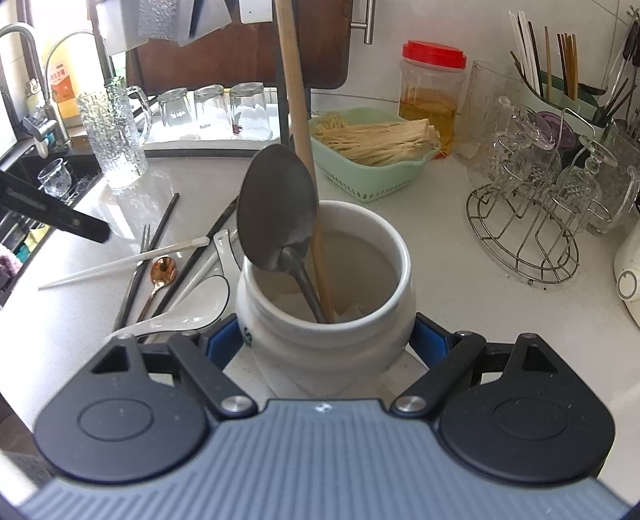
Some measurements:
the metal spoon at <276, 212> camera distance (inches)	3.8
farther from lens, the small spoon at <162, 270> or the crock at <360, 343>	small spoon
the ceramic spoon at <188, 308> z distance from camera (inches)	9.3
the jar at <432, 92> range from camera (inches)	13.6
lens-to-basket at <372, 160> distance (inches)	12.0
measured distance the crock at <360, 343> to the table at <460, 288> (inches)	7.8
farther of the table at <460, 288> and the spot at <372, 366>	table at <460, 288>
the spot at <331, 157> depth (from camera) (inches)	11.9
